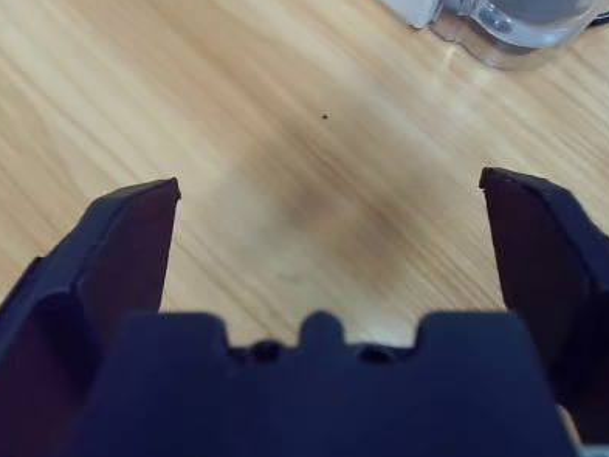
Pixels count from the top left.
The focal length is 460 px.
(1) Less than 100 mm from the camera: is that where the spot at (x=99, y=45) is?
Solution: nope
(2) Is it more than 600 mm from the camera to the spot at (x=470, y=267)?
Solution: nope
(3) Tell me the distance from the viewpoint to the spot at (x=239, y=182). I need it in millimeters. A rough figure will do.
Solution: Close to 253 mm.
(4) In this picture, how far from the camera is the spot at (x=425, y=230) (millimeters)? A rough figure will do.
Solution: I'd estimate 244 mm.
